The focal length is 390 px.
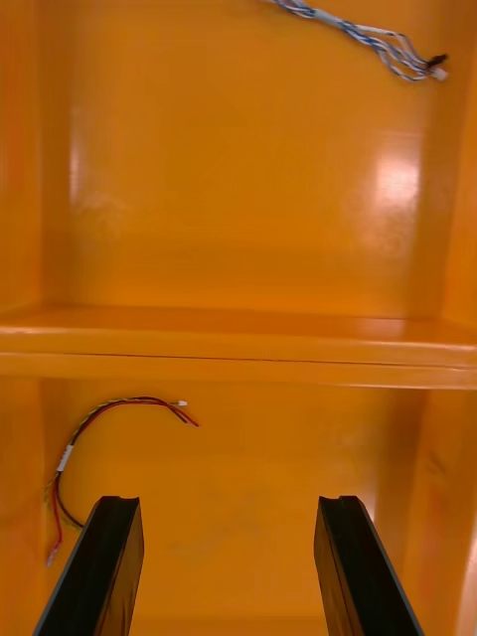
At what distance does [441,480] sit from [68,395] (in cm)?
28.9

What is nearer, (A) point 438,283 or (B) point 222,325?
(B) point 222,325

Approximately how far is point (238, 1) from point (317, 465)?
0.344m

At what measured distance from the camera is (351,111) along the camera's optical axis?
0.904ft

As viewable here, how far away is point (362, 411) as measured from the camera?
31.2 centimetres

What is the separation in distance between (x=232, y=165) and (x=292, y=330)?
125 mm

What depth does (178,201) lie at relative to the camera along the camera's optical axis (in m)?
0.279

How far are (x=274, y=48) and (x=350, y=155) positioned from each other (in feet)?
0.293

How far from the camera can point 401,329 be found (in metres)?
0.271

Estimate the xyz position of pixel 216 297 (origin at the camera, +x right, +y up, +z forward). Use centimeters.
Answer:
(-1.0, 1.5, 29.2)

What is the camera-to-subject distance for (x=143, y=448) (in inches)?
12.06

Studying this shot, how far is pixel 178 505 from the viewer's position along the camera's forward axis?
315 mm

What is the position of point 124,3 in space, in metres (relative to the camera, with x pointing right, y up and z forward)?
(-0.070, 0.210, 0.258)

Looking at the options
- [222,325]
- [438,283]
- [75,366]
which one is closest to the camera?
[75,366]

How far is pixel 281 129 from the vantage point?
275mm

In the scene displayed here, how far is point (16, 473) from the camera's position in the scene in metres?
0.266

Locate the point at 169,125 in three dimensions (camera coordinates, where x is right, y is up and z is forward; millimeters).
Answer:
(-42, 133, 271)

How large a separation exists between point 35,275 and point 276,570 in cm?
30.7

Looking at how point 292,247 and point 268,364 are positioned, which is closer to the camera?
point 268,364

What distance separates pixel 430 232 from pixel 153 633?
0.401 m

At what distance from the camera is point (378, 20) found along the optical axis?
26.5 cm

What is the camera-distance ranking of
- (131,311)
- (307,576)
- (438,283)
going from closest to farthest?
1. (131,311)
2. (438,283)
3. (307,576)

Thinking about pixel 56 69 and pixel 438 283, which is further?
pixel 438 283
